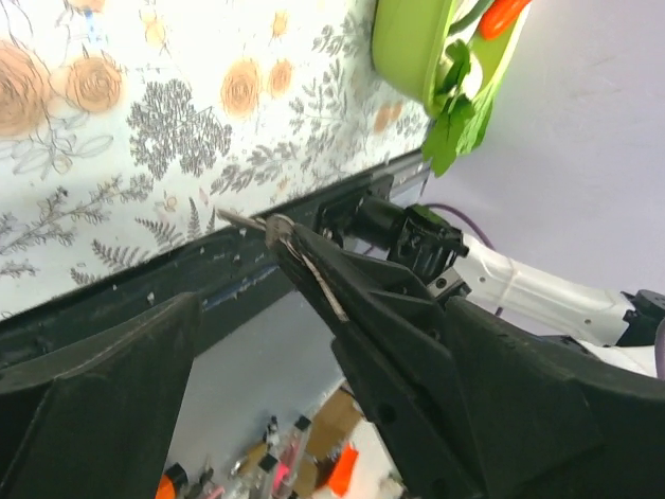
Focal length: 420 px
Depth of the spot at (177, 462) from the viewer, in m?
0.45 m
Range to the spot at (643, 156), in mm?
612 mm
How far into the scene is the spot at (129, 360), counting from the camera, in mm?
97 mm
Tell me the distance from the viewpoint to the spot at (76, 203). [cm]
22 cm
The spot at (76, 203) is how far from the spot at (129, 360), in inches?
6 in
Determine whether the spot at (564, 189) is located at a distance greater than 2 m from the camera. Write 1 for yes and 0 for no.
0
